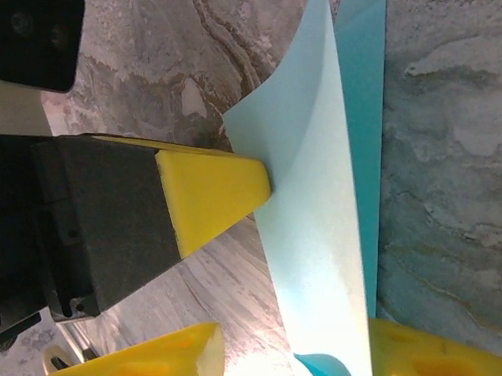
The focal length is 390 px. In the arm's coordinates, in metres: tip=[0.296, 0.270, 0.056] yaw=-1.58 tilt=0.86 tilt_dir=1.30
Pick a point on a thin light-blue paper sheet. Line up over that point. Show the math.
Thin light-blue paper sheet: at (315, 251)
Going straight down, the gripper lands at: (387, 283)
Gap right in the image ≈ -0.028 m
Gap up in the image ≈ 0.004 m
Image right, in the arm's axes = (cos(yaw), sin(yaw)) = (cos(-1.58), sin(-1.58)) = (-0.009, -1.000)
Image up, in the arm's axes = (-sin(yaw), cos(yaw)) = (1.000, -0.009)
Move = gap right × image right + gap up × image up = -0.028 × (-0.009, -1.000) + 0.004 × (1.000, -0.009) = (0.004, 0.028) m
New position = tip + move = (0.296, 0.270) + (0.004, 0.028) = (0.300, 0.298) m
Distance to move = √(0.004² + 0.028²) = 0.028 m
Lined up to begin with (within 0.02 m)? 0.028 ≥ 0.02, so no
